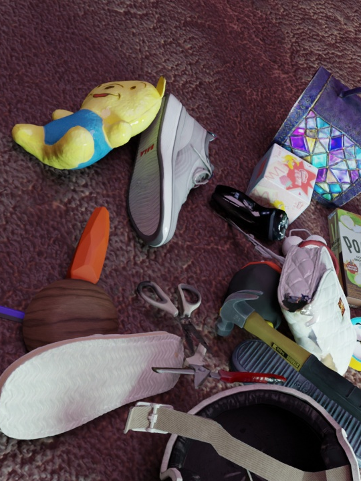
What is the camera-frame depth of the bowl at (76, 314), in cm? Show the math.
Edge pixels: (21, 328), (116, 308)
Physical size across the line of sight ≈ 11.9 cm
Apparent size = sqrt((116 - 21)^2 + (328 - 308)^2) = 97 px
Focal length ≈ 610 px
Distance from the camera = focal length * physical size / apparent size = 610 * 11.9 / 97 = 74.8 cm
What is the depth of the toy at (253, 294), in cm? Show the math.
Edge pixels: (275, 263), (219, 335)
Physical size across the line of sight ≈ 13.8 cm
Apparent size = sqrt((275 - 219)^2 + (335 - 263)^2) = 91 px
Distance from the camera = focal length * physical size / apparent size = 610 * 13.8 / 91 = 92.5 cm
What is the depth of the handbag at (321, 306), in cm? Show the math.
Edge pixels: (292, 236), (342, 375)
Physical size across the line of sight ≈ 21.7 cm
Apparent size = sqrt((342 - 292)^2 + (375 - 236)^2) = 148 px
Distance from the camera = focal length * physical size / apparent size = 610 * 21.7 / 148 = 89.4 cm
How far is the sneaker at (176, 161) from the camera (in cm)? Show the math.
Edge pixels: (198, 122), (132, 227)
Physical size across the line of sight ≈ 19.4 cm
Apparent size = sqrt((198 - 132)^2 + (227 - 122)^2) = 124 px
Distance from the camera = focal length * physical size / apparent size = 610 * 19.4 / 124 = 95.4 cm
